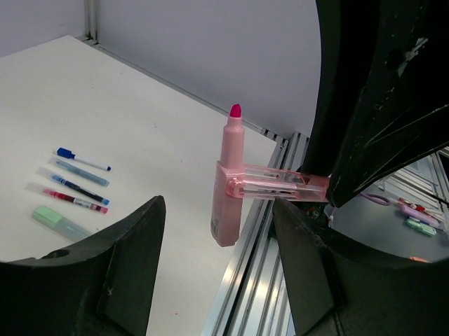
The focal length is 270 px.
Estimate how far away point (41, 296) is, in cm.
5.2
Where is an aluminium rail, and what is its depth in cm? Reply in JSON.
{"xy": [252, 266], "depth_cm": 51.5}
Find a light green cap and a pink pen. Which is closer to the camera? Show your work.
Light green cap: at (48, 215), depth ≈ 43.4 cm
Pink pen: at (230, 182), depth ≈ 13.5 cm
Depths: 13.5 < 43.4
Answer: pink pen
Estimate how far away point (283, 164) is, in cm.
75.7
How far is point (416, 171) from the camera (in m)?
0.95
